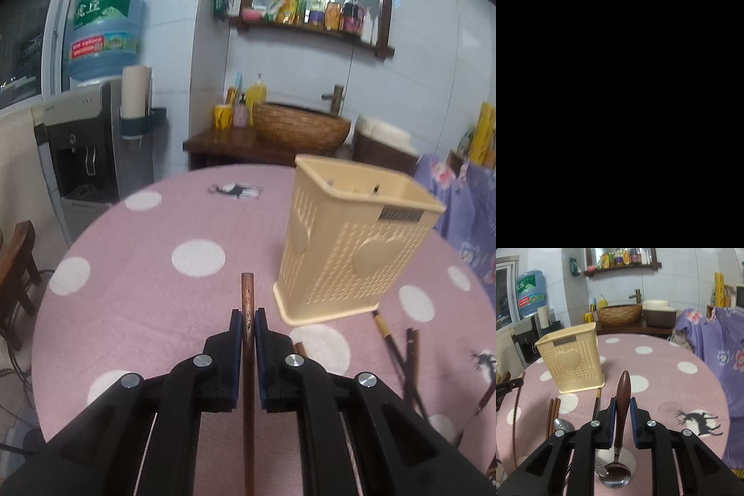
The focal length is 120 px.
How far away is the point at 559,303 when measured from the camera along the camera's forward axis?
76.9 cm

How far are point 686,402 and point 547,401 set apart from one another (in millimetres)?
353

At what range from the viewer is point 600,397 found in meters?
0.272

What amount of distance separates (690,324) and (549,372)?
30.52 inches

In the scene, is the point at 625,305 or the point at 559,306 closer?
the point at 559,306

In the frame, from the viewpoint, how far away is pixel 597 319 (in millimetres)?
1057

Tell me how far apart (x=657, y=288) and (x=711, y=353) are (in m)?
0.784

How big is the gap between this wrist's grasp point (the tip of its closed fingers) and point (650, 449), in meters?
0.109

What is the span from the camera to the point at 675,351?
42.9 centimetres

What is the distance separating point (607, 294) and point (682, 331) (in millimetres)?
840

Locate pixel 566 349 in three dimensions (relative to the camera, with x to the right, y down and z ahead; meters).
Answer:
(-0.113, -0.046, 0.226)

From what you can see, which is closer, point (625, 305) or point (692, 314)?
point (692, 314)

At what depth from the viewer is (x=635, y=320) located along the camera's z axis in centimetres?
81.9

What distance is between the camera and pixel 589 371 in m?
0.270

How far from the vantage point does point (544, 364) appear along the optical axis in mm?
452

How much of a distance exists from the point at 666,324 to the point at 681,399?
1.916 ft

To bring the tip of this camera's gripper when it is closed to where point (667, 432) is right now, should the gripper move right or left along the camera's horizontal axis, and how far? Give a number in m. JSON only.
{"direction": "right", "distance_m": 0.026}

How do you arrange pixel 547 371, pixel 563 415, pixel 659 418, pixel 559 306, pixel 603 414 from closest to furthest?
pixel 603 414 → pixel 659 418 → pixel 563 415 → pixel 547 371 → pixel 559 306

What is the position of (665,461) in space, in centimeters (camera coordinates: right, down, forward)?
(2.2, 4.4, 4.2)

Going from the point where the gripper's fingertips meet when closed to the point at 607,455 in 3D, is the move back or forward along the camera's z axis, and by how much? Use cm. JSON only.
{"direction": "forward", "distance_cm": 3.0}

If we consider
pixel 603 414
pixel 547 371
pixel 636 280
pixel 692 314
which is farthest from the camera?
pixel 636 280

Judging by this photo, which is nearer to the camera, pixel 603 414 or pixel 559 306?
pixel 603 414

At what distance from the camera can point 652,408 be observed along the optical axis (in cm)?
23.1

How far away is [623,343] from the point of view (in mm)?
527

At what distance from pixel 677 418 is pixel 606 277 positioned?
1291mm

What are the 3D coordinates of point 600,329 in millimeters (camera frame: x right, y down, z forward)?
(-145, -311, 808)

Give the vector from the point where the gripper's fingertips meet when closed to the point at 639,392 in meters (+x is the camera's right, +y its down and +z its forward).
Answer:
(0.042, 0.014, 0.144)
